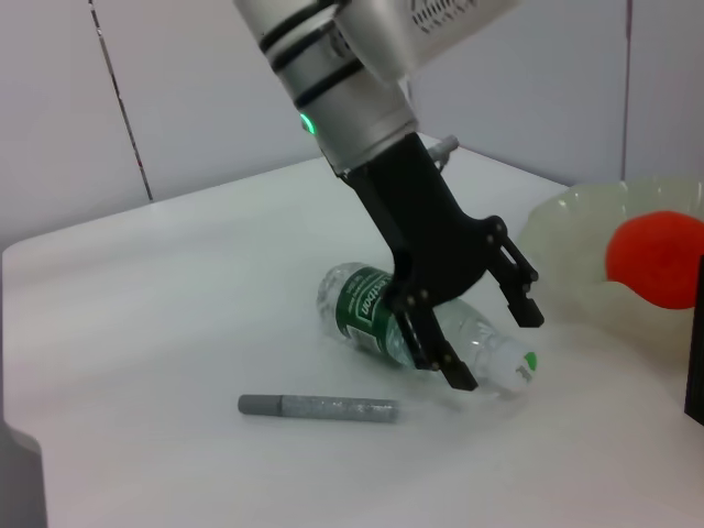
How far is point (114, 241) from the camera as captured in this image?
31.26 inches

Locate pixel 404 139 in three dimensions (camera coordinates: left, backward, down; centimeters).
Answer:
(-2.4, -35.3, -6.7)

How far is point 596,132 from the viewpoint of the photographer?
0.703 metres

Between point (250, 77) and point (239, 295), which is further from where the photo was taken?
point (250, 77)

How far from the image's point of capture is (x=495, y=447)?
1.352 ft

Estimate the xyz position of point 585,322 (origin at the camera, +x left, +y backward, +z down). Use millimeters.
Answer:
(-175, -517, 44)

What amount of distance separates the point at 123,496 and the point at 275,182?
1.819 feet

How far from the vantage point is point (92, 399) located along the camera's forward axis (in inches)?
20.33

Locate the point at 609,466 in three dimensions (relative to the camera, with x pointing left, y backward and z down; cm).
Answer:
(-14.4, -38.6, 11.6)

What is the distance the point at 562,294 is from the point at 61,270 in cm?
53.2

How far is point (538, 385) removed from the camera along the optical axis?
45.8 cm

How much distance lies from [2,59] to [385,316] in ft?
1.944

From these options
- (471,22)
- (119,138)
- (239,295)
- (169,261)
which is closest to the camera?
(471,22)

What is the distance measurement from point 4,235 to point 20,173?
0.082 meters

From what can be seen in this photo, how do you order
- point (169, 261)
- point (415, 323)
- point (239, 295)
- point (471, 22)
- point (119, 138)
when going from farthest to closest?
point (119, 138) > point (169, 261) > point (239, 295) > point (415, 323) > point (471, 22)

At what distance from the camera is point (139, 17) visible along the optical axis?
819 millimetres

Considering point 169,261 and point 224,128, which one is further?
point 224,128

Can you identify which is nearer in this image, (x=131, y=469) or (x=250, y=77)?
(x=131, y=469)

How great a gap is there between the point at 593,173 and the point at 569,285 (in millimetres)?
219

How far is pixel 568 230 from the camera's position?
1.916ft

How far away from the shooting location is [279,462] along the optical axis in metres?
0.426

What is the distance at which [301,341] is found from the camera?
0.547m

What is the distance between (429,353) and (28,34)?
659 mm
